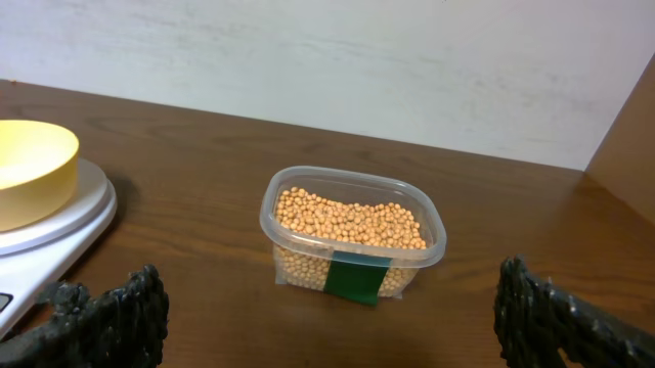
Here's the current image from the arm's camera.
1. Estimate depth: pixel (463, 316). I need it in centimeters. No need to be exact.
Roughly 30 centimeters.
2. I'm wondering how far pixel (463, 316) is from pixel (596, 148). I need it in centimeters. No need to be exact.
Roughly 58 centimeters.
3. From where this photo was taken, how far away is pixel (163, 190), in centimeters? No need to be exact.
Roughly 39 centimeters.
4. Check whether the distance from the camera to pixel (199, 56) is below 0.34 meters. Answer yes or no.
No.
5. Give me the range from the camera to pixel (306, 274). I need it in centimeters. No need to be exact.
Roughly 28 centimeters.
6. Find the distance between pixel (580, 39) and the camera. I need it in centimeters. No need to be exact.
Roughly 55 centimeters.
